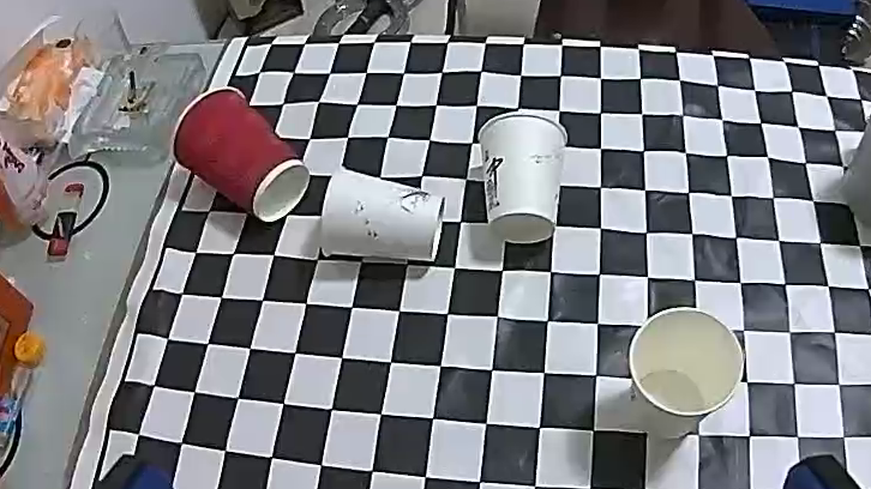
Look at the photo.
Which side should I shove the red cup seen at <224, 144> from, right or left, so it slides out of the frame across the more distant side edge? left
Project the centers of the red cup seen at <224, 144> and the white cup seen at <524, 144> onto the image's horizontal axis. Which end of the resulting interval, right or left, comes from the red cup seen at <224, 144>? left
